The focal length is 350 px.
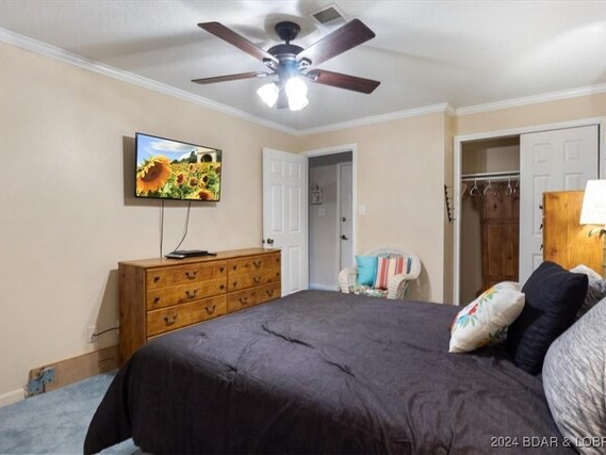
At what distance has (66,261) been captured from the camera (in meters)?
2.58

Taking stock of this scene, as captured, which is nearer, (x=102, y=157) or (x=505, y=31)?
(x=505, y=31)

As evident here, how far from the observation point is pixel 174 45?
2.44 meters

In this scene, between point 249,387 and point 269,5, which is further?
point 269,5

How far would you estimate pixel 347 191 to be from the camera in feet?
18.8

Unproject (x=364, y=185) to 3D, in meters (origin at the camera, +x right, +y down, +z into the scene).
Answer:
(0.75, -0.51, 4.26)

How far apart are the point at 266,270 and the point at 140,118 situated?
1.84 meters

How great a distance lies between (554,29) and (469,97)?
4.06ft

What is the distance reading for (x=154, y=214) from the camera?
314cm

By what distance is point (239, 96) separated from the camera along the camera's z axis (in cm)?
344

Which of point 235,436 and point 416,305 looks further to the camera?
point 416,305

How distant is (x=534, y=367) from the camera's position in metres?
1.23

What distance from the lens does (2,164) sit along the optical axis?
226 cm

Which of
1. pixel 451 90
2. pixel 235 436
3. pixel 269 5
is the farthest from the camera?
pixel 451 90

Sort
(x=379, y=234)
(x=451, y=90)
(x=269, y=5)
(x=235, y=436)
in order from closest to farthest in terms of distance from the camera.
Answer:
(x=235, y=436), (x=269, y=5), (x=451, y=90), (x=379, y=234)

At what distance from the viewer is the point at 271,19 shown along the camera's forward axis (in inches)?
83.6

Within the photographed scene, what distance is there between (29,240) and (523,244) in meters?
4.41

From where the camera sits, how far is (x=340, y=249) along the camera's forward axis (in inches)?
226

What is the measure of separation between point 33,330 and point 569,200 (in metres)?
3.96

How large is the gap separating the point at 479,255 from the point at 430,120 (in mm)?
1947

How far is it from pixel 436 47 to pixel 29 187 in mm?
2977

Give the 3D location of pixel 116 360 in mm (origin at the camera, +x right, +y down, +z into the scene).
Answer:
(-1537, 1097, 2873)

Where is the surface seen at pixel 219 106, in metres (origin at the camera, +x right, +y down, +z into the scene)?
(-0.88, -1.28, 3.68)
